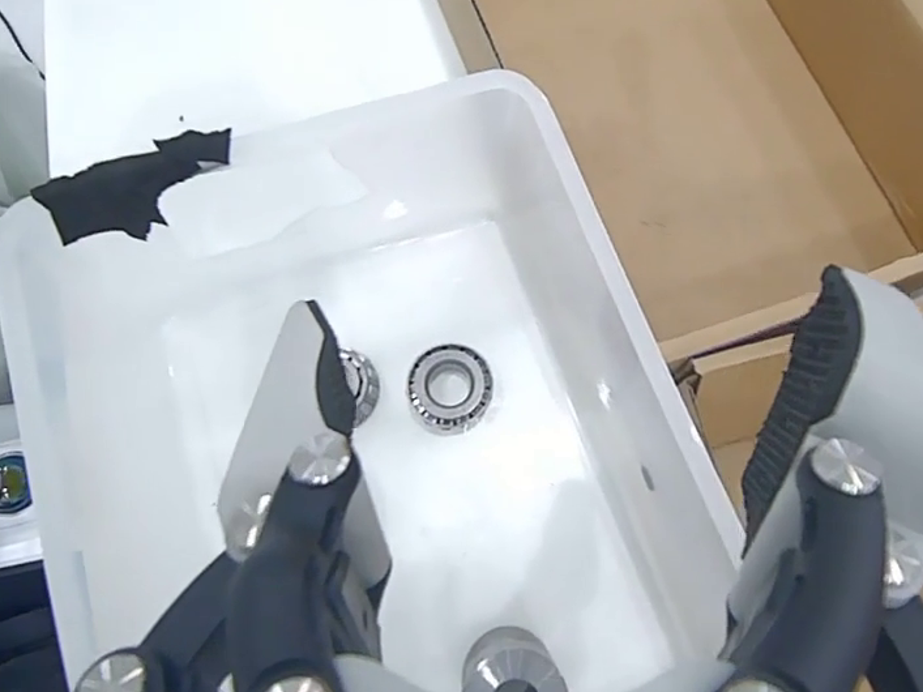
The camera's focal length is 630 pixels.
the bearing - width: 3.7 cm
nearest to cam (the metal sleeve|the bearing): the metal sleeve
